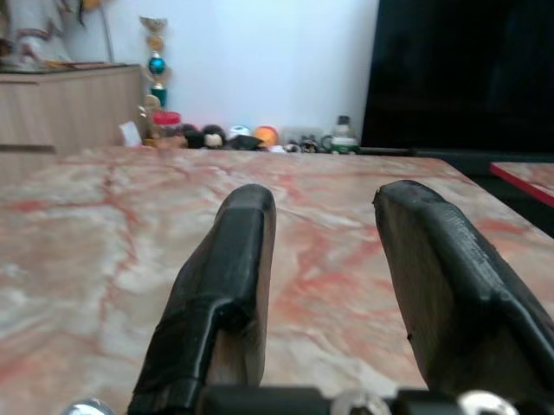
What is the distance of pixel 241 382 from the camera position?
7.3 cm

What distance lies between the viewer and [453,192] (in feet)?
2.267

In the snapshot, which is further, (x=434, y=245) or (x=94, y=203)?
(x=94, y=203)

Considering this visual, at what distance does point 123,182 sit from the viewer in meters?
0.640

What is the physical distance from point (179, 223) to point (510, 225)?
51.0cm

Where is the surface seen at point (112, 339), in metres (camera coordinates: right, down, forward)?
(-0.143, 0.115, 0.301)

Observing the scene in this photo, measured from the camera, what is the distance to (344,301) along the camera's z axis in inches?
14.19

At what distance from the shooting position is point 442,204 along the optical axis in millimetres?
76

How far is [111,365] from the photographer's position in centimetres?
27.7

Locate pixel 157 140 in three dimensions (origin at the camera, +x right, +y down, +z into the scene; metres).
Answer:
(-0.431, -0.232, 1.251)

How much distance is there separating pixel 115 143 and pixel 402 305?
1231 millimetres

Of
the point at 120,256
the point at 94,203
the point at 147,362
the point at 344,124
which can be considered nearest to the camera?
the point at 147,362

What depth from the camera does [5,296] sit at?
345mm

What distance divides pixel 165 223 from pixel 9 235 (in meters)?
0.193

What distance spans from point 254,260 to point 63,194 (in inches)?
24.27

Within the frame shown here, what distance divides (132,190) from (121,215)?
0.101m

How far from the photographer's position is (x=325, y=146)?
137.2cm

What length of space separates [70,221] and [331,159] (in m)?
0.583

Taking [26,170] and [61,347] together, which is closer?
[61,347]

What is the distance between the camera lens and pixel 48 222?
0.485 meters

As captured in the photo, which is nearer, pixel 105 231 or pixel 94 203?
pixel 105 231

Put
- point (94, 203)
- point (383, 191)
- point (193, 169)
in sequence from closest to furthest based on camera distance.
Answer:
point (383, 191)
point (94, 203)
point (193, 169)

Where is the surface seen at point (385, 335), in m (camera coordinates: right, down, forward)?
(0.098, 0.118, 0.318)
